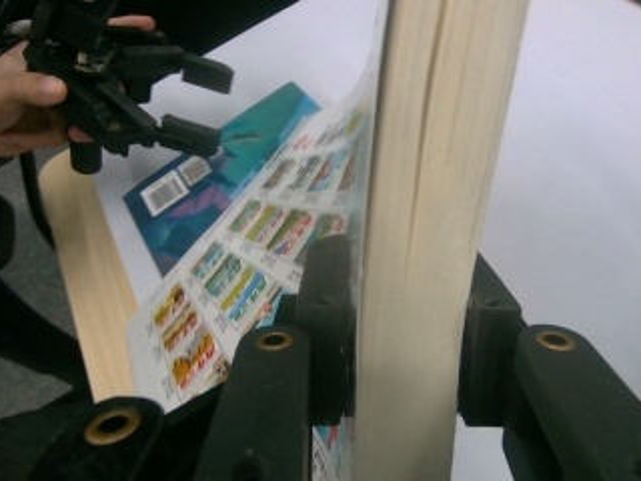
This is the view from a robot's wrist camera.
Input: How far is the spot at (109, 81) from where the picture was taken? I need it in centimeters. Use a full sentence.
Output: The spot at (109, 81) is at a depth of 31.3 cm.
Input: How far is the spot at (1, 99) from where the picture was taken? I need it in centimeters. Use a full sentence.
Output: The spot at (1, 99) is at a depth of 29.4 cm.
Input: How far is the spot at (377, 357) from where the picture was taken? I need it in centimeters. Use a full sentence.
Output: The spot at (377, 357) is at a depth of 7.2 cm.
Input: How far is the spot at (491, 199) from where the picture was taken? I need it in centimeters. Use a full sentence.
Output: The spot at (491, 199) is at a depth of 31.8 cm.
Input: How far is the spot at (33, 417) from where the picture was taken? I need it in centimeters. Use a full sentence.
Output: The spot at (33, 417) is at a depth of 45.7 cm.
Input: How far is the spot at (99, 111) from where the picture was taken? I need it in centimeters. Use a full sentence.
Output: The spot at (99, 111) is at a depth of 29.1 cm.
